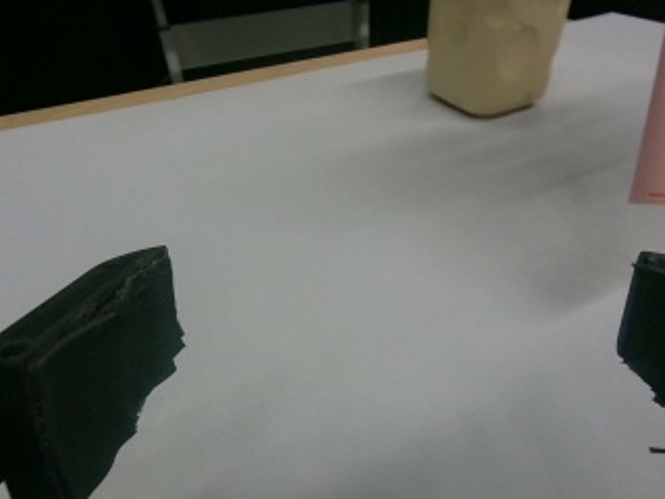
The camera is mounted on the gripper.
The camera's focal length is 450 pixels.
**Question:** What distance is there between the spot at pixel <468, 227> and the spot at pixel <393, 238> in centimetres? A rough figure will do. Say it as you would aloud.
**Answer:** Four centimetres.

**Question:** What distance is there between the spot at pixel <393, 394> and the spot at pixel <69, 129> in centimetres? A rough figure will do. Say it as you would aloud.
**Answer:** Thirty-five centimetres.

**Question:** What distance is there between the spot at pixel <649, 350> and the spot at pixel <468, 256> in centimetres? A rough figure will do. Say it as you would aloud.
**Answer:** Fifteen centimetres.

**Question:** Of the spot at pixel <468, 256> and the spot at pixel <69, 129>, which sits deeper in the scene?
**Answer:** The spot at pixel <69, 129>.

**Question:** Which is further off, the spot at pixel <393, 238> or the spot at pixel <246, 94>?
**Answer:** The spot at pixel <246, 94>.

**Question:** Please report the distance between the lens and the spot at pixel <393, 394>. Report lengths in centimetres. A rough figure will do. Say it as you would aloud.
**Answer:** Seventeen centimetres.

**Question:** Is the spot at pixel <649, 350> more in the foreground than the spot at pixel <468, 227>? Write 1 for yes and 0 for no.
**Answer:** 1

